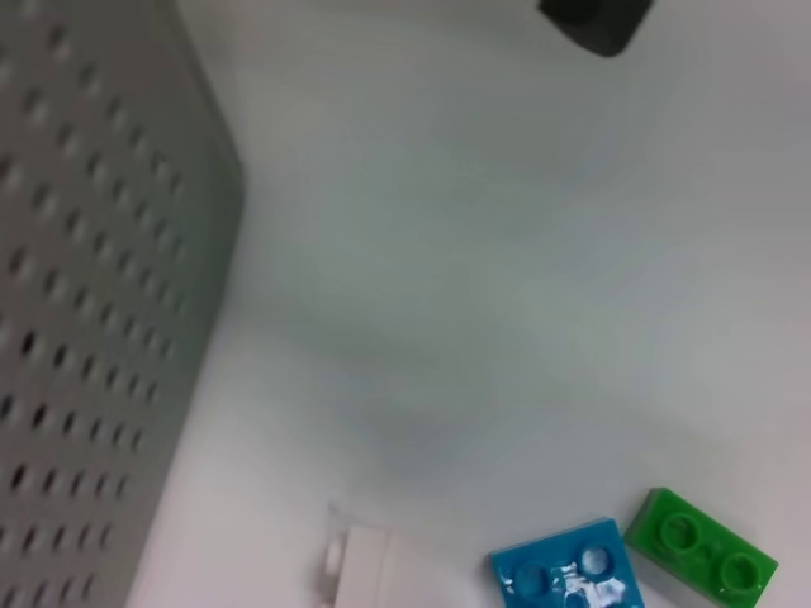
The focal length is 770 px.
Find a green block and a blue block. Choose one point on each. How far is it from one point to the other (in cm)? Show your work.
Green block: pixel (672, 532), depth ≈ 18.4 cm
Blue block: pixel (573, 569), depth ≈ 18.3 cm
Offset across the image ≈ 2.5 cm
Depth offset = 18.4 − 18.3 = 0.1 cm
Total distance = √(offset across the image² + depth offset²) = √(2.5² + 0.1²) = 2.5 cm
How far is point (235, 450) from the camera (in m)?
0.202
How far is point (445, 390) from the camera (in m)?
0.203
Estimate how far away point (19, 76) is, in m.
0.105
